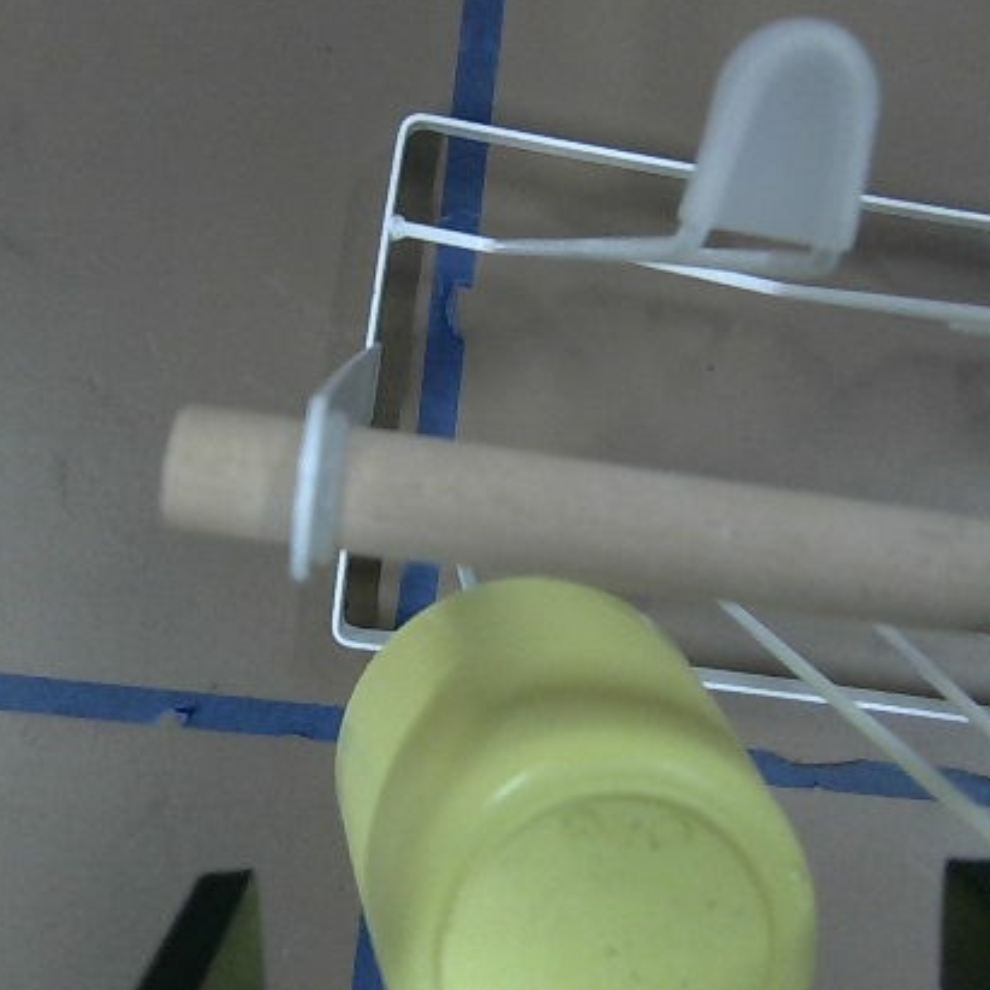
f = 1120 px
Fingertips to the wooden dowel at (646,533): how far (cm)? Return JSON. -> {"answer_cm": 6.8}
